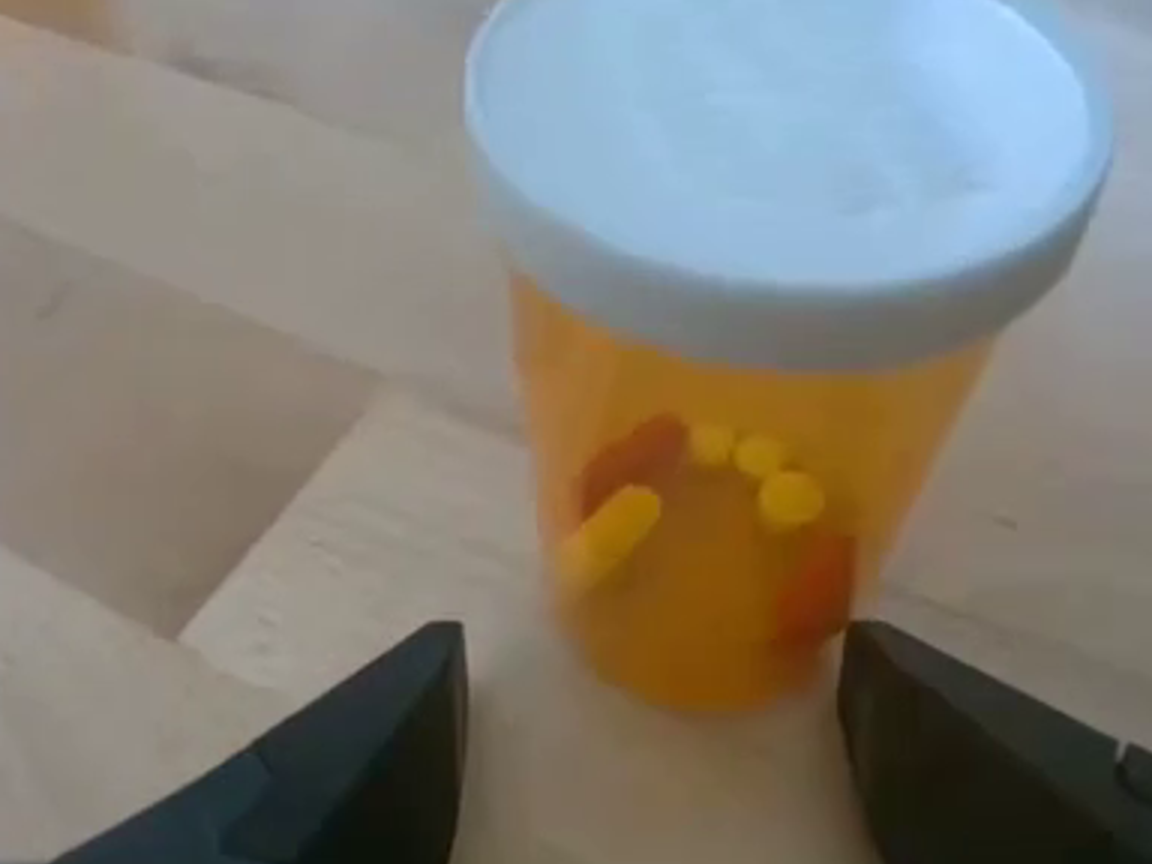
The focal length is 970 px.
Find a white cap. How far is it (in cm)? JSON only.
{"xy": [796, 145], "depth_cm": 6.6}
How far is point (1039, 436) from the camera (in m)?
0.127
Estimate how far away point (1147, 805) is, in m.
0.064
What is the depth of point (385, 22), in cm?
20.3
